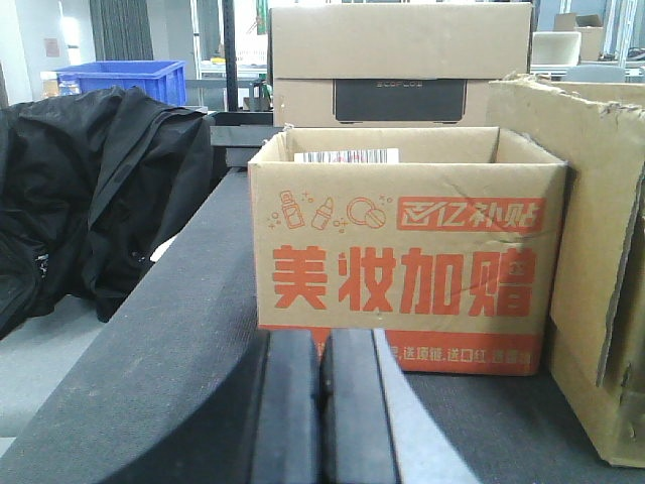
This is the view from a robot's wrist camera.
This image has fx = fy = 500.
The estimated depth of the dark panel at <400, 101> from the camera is 870 mm.
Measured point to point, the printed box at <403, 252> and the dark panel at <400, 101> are 596 mm apart.
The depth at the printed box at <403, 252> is 328 mm.
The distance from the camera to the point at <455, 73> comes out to 858 mm.
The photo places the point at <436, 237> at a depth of 322 mm.
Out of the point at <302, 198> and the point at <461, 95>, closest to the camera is the point at <302, 198>.
